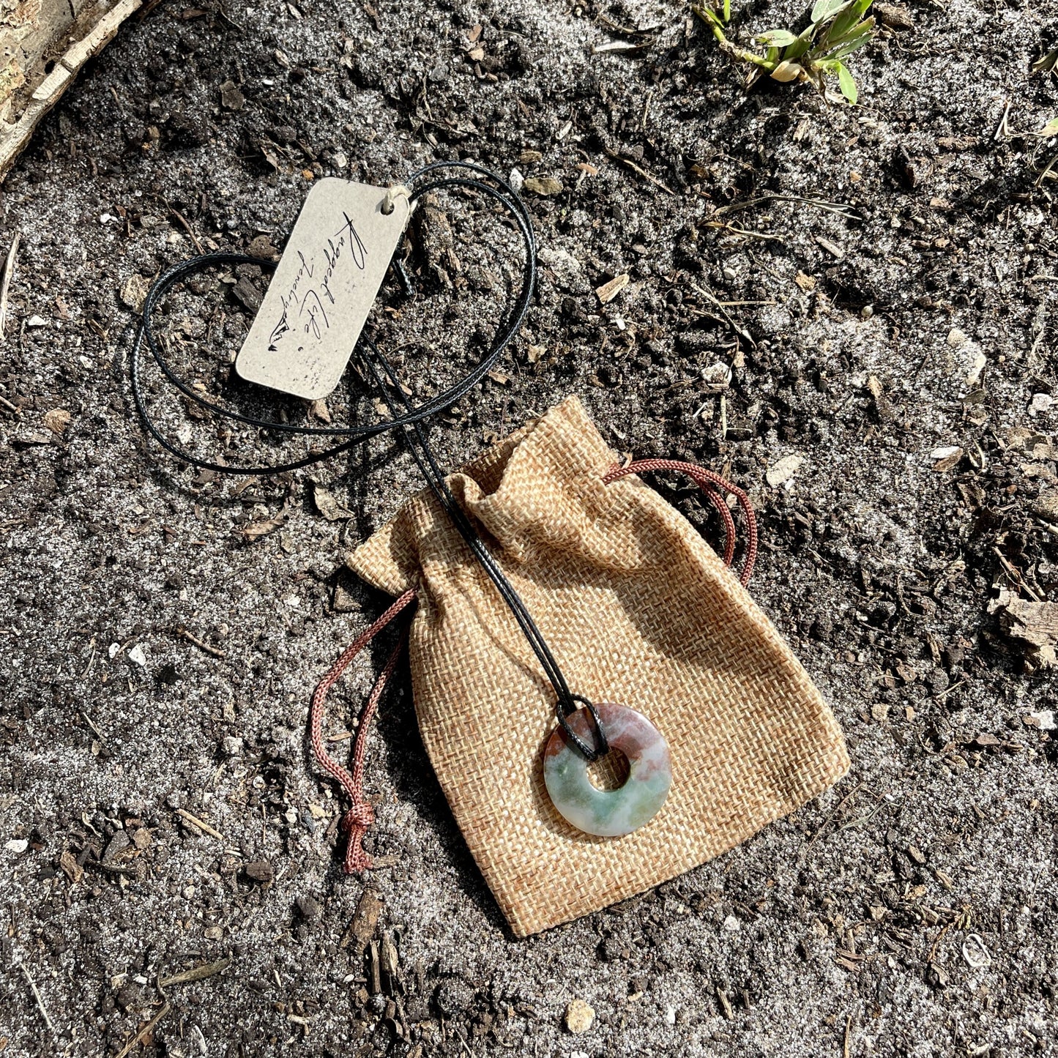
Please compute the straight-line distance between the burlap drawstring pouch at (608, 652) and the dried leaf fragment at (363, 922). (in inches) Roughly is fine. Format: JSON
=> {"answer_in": 3}
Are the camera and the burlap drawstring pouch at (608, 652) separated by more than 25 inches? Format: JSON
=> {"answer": false}
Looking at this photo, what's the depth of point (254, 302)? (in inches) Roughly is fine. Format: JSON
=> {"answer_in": 11}
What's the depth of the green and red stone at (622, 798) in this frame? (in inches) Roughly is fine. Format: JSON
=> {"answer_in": 10}
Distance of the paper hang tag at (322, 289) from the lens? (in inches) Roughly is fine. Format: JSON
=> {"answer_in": 11}
